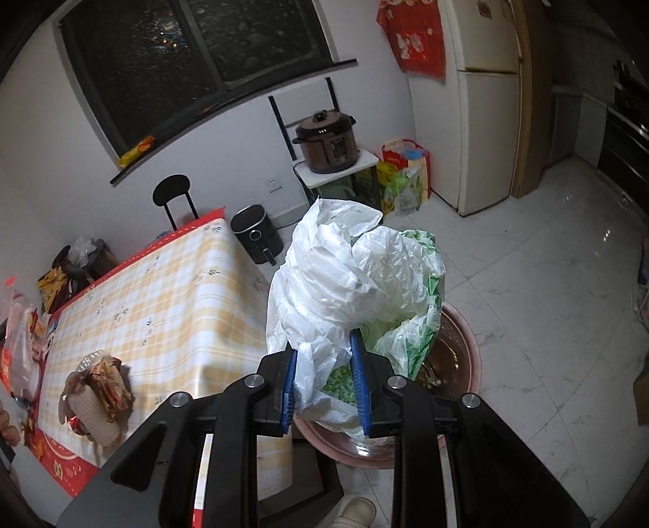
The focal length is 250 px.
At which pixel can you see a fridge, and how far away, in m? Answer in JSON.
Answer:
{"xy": [487, 122], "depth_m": 0.859}

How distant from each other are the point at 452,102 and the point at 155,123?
5.202 ft

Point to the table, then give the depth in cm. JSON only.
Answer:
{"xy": [162, 309], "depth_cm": 42.9}

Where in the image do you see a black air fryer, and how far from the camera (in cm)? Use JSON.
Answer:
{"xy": [258, 236], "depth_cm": 137.3}

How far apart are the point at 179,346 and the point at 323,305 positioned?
350 millimetres

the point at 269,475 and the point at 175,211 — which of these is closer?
the point at 269,475

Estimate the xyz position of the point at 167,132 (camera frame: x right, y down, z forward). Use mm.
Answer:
(-889, -784, 1059)

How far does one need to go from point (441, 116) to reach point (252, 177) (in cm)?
112.9

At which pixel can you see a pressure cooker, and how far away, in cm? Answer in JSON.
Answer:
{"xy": [327, 140], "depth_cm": 99.1}

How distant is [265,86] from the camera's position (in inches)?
41.03

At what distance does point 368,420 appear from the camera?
62 mm

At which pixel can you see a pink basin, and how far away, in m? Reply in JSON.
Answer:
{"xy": [458, 349], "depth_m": 0.290}

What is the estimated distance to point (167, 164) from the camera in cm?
112.5

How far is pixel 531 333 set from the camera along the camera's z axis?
790 mm

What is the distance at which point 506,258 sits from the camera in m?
1.05

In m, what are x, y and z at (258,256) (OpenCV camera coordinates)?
(-0.389, -0.085, 1.463)

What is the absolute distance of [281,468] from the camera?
279mm

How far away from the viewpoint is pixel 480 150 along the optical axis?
0.98 meters

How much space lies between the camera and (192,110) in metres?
1.06

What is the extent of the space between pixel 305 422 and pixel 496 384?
0.88 metres

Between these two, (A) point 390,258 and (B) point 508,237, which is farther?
(B) point 508,237

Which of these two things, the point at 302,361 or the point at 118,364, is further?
the point at 118,364
